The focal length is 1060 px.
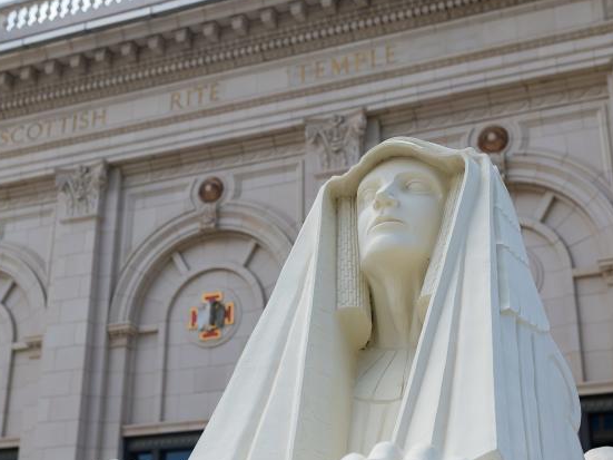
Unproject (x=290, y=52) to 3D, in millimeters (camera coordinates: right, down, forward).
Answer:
(-252, -2855, 17117)

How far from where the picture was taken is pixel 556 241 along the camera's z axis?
1485cm

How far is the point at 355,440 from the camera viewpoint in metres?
4.59

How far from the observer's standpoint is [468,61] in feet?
52.1

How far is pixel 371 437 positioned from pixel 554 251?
35.4ft

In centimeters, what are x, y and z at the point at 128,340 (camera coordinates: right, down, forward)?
(-279, 173, 1656)

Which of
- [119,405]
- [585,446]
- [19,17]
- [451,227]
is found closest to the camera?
[451,227]

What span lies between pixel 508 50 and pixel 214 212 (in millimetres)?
5165

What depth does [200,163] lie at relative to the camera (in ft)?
57.4

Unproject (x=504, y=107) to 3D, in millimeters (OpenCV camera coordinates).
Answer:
(2914, -1805, 15808)

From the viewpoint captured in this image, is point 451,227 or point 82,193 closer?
point 451,227

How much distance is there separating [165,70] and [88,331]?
4.60m

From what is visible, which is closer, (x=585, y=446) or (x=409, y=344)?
(x=409, y=344)

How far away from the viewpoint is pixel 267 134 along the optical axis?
16.9m

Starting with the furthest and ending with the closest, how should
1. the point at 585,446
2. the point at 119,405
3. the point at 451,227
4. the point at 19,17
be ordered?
the point at 19,17, the point at 119,405, the point at 585,446, the point at 451,227

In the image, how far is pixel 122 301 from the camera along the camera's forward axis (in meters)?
16.9

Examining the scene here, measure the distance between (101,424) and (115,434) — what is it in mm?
270

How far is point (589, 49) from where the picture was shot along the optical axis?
15237 millimetres

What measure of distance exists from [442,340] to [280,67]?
43.4 ft

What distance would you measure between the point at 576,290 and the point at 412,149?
9.96 metres

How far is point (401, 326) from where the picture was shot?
489cm

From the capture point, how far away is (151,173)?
17.8m

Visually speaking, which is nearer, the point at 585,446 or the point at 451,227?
the point at 451,227
